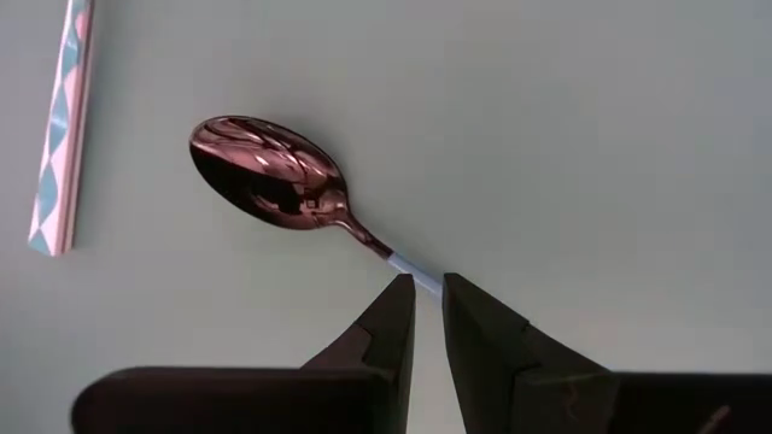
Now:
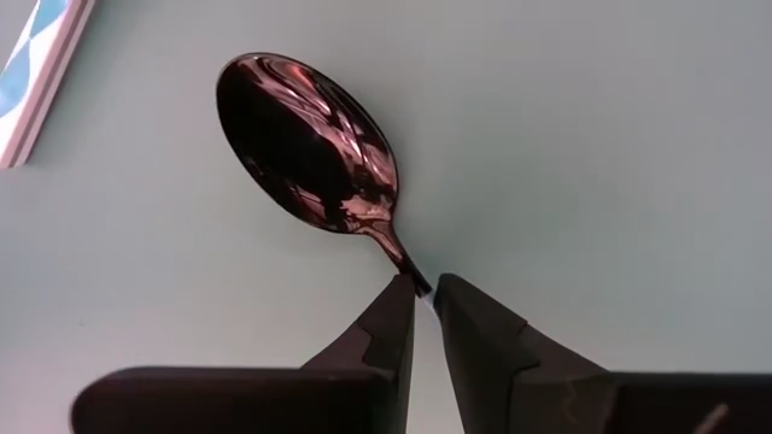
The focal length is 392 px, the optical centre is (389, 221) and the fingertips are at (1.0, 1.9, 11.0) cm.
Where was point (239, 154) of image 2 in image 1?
[218, 190]
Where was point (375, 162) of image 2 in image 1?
[313, 163]
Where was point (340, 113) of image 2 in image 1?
[268, 137]
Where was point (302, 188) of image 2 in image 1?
[270, 202]
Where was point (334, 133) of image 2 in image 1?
[273, 154]
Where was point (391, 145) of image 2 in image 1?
[321, 147]
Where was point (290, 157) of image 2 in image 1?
[254, 183]
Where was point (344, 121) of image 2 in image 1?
[274, 142]
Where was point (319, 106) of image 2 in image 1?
[249, 138]
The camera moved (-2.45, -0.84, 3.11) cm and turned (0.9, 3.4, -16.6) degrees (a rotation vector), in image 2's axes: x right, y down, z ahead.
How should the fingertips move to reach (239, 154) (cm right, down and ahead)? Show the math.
Same point in image 1: (218, 190)
Lens distortion: small
With the camera's turn undone = (218, 190) rotated by (-0.9, -3.4, 16.6) degrees = (206, 143)
Parallax in x = 206 − 239 = -33 px
Pixels from centre = 206 − 389 = -183 px
Depth = (focal length × move right − pixels from centre × move ahead) ÷ parallax = (392 × (-2.45) − (-183) × 3.11) ÷ (-33) = (-960.4 − (-569.13)) ÷ (-33) = -391.27 ÷ (-33) = 11.9 cm
Right of the camera = (x − centre x) × depth ÷ focal length = (239 − 389) × 11.9 ÷ 392 = -4.6 cm
Down from the camera = (y − centre y) × depth ÷ focal length = (154 − 221) × 11.9 ÷ 392 = -2.0 cm
From the fingertips = (right, down, depth) − fingertips = (-4.6, -2.0, 11.9) − (1.0, 1.9, 11.0) = (-5.6, -3.9, 0.9) cm
Would the fingertips close on that exact spot? no
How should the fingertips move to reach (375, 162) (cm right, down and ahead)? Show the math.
Same point in image 1: (313, 163)
Lens distortion: small
With the camera's turn undone = (313, 163) rotated by (-0.9, -3.4, 16.6) degrees = (308, 146)
Parallax in x = 308 − 375 = -67 px
Pixels from centre = 308 − 389 = -81 px
Depth = (focal length × move right − pixels from centre × move ahead) ÷ parallax = (392 × (-2.45) − (-81) × 3.11) ÷ (-67) = (-960.4 − (-251.91)) ÷ (-67) = -708.49 ÷ (-67) = 10.6 cm
Right of the camera = (x − centre x) × depth ÷ focal length = (375 − 389) × 10.6 ÷ 392 = -0.4 cm
Down from the camera = (y − centre y) × depth ÷ focal length = (162 − 221) × 10.6 ÷ 392 = -1.6 cm
From the fingertips = (right, down, depth) − fingertips = (-0.4, -1.6, 10.6) − (1.0, 1.9, 11.0) = (-1.4, -3.5, -0.4) cm
Would the fingertips close on that exact spot? no
